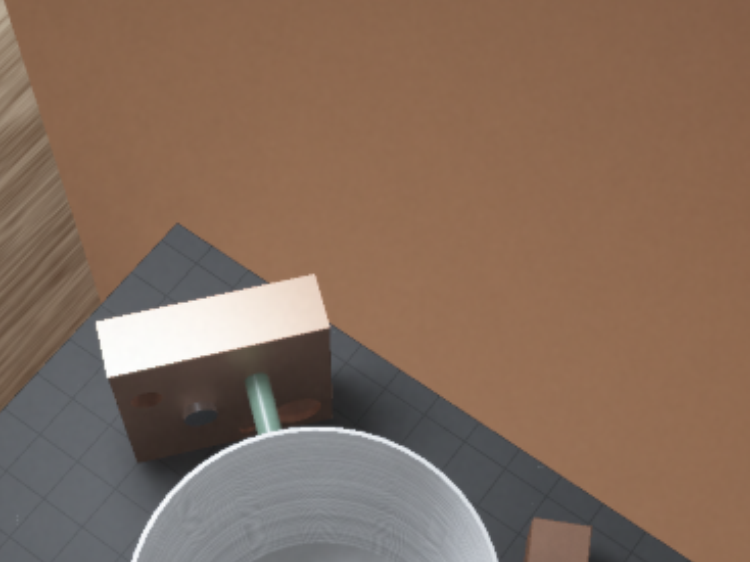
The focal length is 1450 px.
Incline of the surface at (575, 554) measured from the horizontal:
0 degrees
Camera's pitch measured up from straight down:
30 degrees
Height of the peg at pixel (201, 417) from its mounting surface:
0.7 cm
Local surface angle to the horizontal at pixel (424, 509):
85 degrees
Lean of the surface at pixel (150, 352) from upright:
90 degrees
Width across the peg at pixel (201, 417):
2.6 cm
